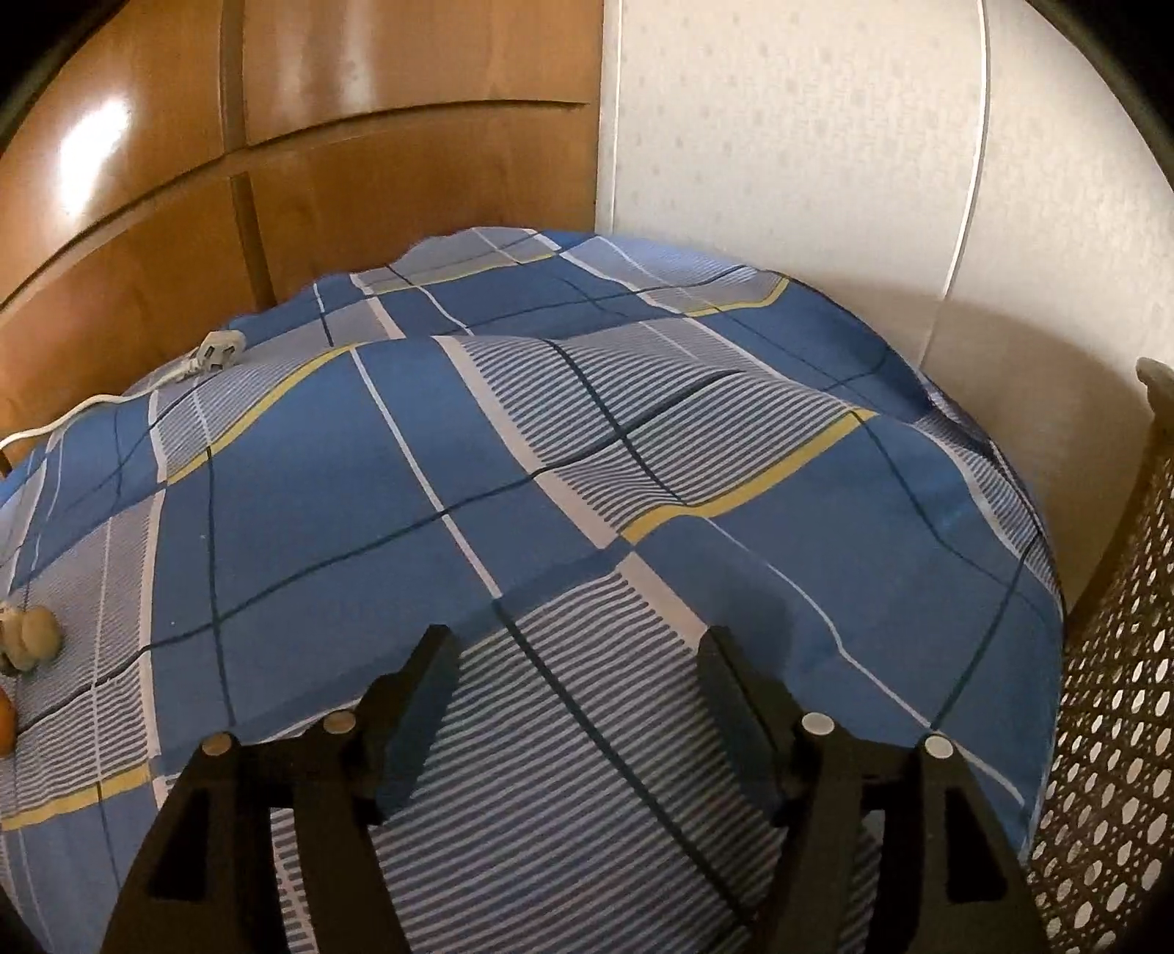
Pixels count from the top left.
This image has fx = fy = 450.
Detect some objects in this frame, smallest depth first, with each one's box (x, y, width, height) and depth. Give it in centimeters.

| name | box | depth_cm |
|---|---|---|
| blue plaid bedsheet | [0, 228, 1063, 726] | 17.5 |
| white power strip | [0, 330, 247, 121] | 22.3 |

